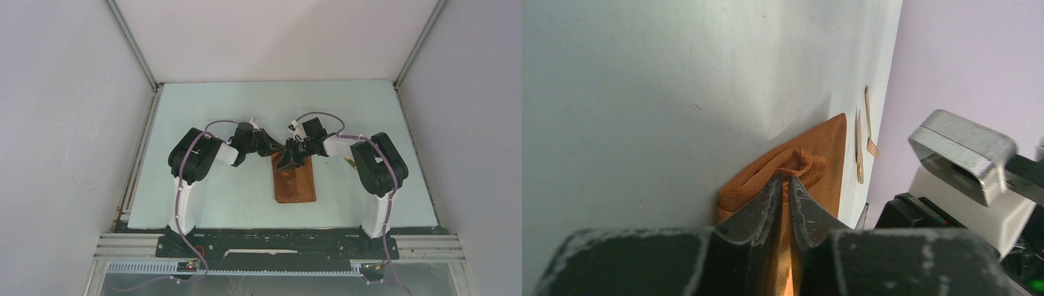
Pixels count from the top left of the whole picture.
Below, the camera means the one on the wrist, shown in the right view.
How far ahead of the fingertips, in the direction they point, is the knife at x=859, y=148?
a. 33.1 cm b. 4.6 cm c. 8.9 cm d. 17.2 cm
d
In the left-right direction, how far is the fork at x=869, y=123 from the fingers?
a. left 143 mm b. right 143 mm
b
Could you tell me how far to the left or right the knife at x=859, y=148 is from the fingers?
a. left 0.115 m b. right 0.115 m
b
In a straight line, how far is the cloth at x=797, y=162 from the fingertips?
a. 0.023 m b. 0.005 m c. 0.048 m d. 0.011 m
a
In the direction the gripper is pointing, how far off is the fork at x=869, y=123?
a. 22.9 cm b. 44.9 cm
a
